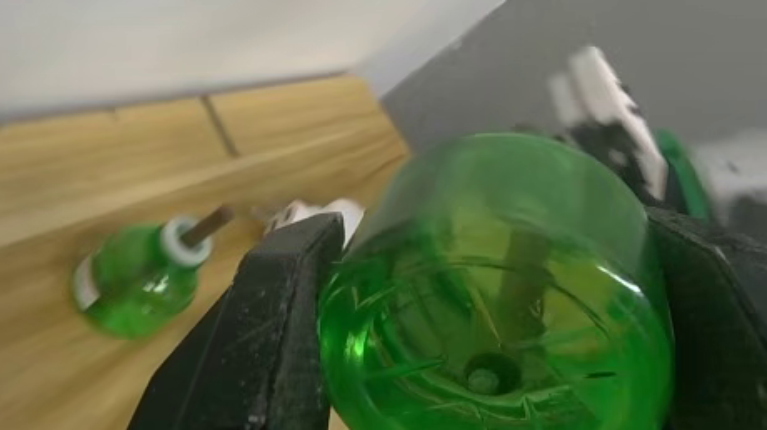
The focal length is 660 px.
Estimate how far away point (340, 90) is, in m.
0.57
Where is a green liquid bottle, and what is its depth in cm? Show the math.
Location: (499, 315)
Edge pixels: (319, 317), (669, 317)
Size in pixels = 669 - 319 = 350 px
Physical size ≈ 4.1 cm
Distance = focal length * physical size / size in pixels = 660 * 4.1 / 350 = 7.7 cm
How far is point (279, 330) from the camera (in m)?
0.07
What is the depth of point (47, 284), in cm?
27.4
